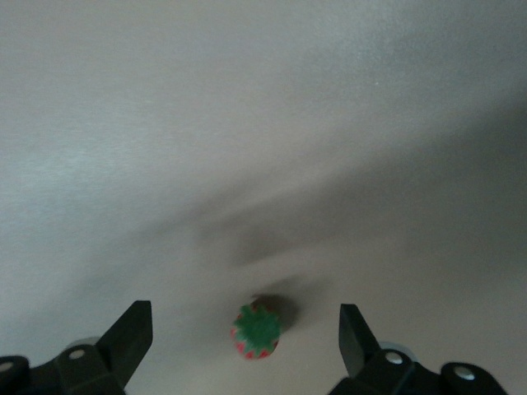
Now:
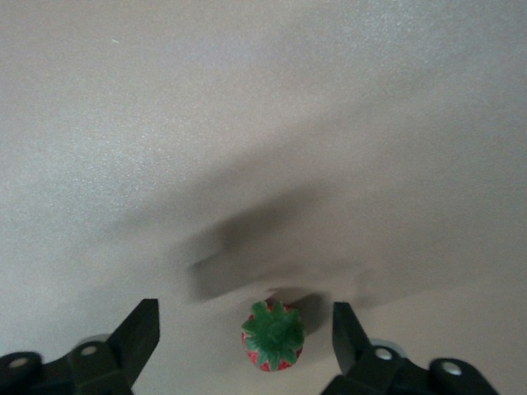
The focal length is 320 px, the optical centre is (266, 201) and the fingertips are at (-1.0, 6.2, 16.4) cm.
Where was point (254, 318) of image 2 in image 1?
[242, 317]
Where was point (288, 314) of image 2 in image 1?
[269, 314]
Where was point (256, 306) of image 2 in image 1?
[244, 308]
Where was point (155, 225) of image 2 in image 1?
[159, 235]
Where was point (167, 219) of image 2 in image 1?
[170, 232]
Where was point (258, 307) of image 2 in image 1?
[246, 308]
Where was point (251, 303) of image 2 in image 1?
[238, 305]
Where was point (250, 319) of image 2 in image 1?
[239, 318]
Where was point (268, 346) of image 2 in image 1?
[253, 339]
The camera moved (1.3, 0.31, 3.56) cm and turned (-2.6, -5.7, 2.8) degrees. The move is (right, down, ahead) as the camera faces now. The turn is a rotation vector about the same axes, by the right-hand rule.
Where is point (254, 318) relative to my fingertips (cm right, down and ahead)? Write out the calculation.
Same point in image 1: (242, 317)
Lens distortion: small
Without the rotation = (242, 317) rotated by (2.6, 5.7, -2.8) degrees = (279, 301)
Shift in x = 279 - 254 = 25 px
Pixels from centre = 279 - 266 = 13 px
Depth = (focal length * move right - pixels from centre * move ahead) / shift = (320 * 1.3 - 13 * 3.56) / 25 = (416 - 46.28) / 25 = 369.72 / 25 = 14.8 cm
Right of the camera = (x - centre x) * depth / focal length = (254 - 266) * 14.8 / 320 = -0.6 cm
Down from the camera = (y - centre y) * depth / focal length = (318 - 201) * 14.8 / 320 = 5.4 cm
From the fingertips = (right, down, depth) - fingertips = (-0.6, 5.4, 14.8) - (-1.0, 6.2, 16.4) = (0.4, -0.8, -1.6) cm
Between the fingers? yes
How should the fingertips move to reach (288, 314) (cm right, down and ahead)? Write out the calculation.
Same point in image 1: (269, 314)
Lens distortion: small
Without the rotation = (269, 314) rotated by (2.6, 5.7, -2.8) degrees = (306, 298)
Shift in x = 306 - 288 = 18 px
Pixels from centre = 306 - 266 = 40 px
Depth = (focal length * move right - pixels from centre * move ahead) / shift = (320 * 1.3 - 40 * 3.56) / 18 = (416 - 142.4) / 18 = 273.6 / 18 = 15.2 cm
Right of the camera = (x - centre x) * depth / focal length = (288 - 266) * 15.2 / 320 = 1.0 cm
Down from the camera = (y - centre y) * depth / focal length = (314 - 201) * 15.2 / 320 = 5.4 cm
From the fingertips = (right, down, depth) - fingertips = (1.0, 5.4, 15.2) - (-1.0, 6.2, 16.4) = (2.0, -0.8, -1.2) cm
Between the fingers? maybe
